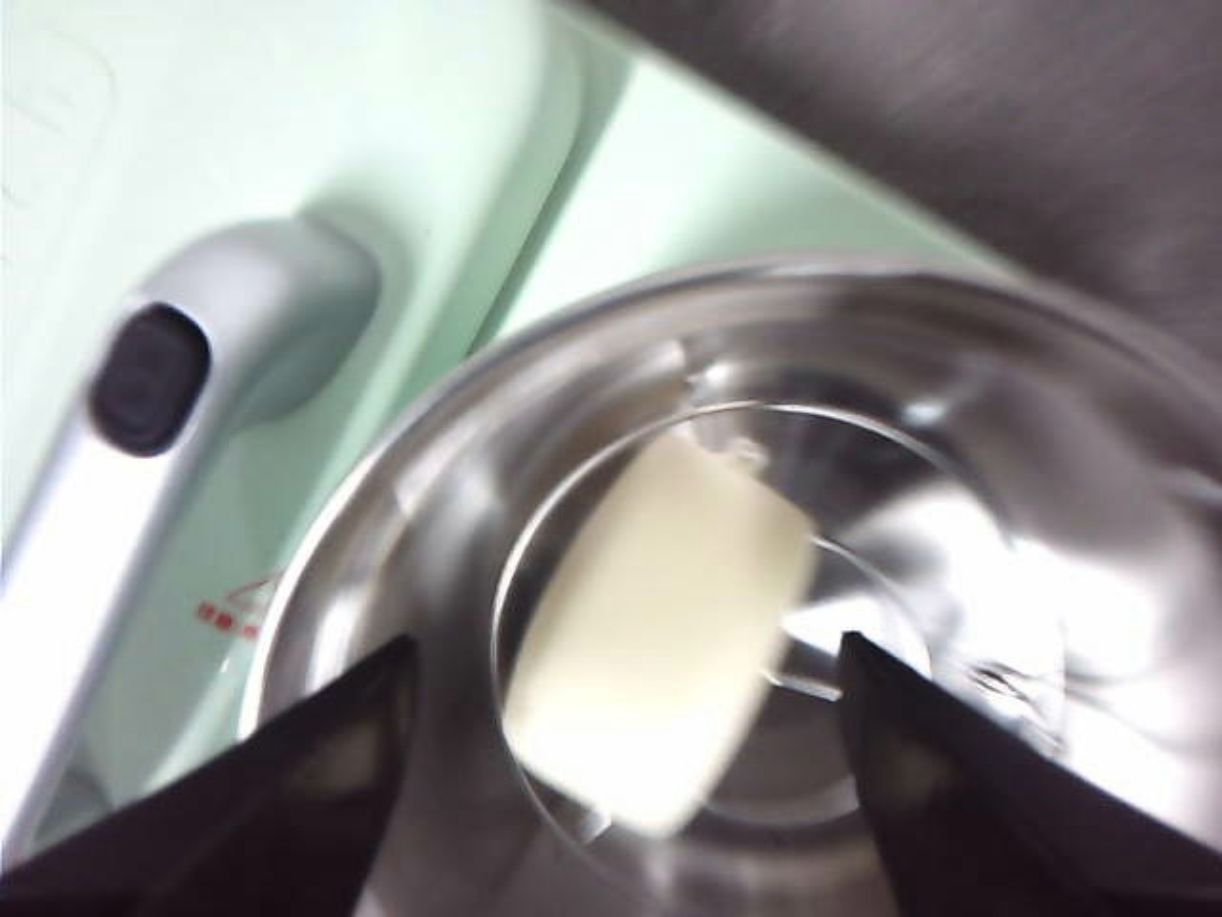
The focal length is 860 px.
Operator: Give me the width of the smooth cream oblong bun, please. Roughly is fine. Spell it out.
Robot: Thirty-seven millimetres.
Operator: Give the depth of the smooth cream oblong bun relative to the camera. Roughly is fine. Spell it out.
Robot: One hundred thirty millimetres.
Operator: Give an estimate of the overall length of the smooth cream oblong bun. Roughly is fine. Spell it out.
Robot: Sixty-one millimetres.
